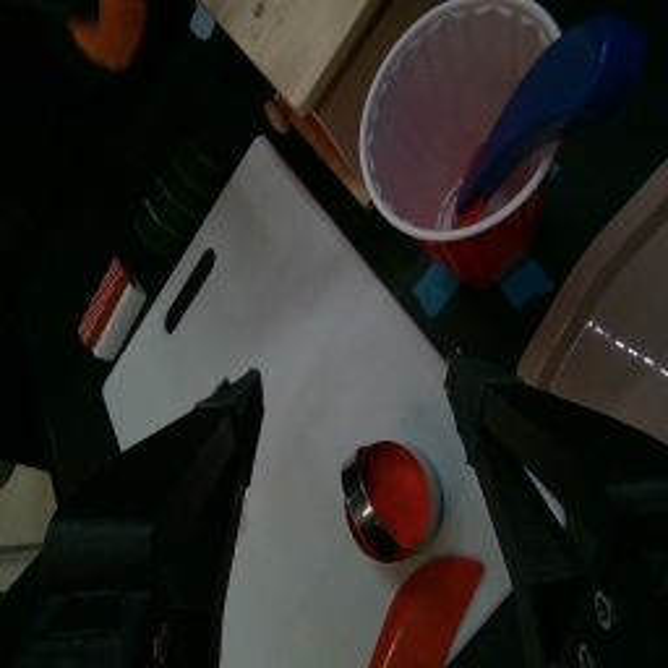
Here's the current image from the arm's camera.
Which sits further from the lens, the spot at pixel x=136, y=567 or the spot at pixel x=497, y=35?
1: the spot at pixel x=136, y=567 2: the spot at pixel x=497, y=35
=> 2
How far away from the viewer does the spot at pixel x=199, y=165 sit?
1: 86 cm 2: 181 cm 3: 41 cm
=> 3
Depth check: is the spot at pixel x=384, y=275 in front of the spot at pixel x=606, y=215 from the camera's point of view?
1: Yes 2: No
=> 2
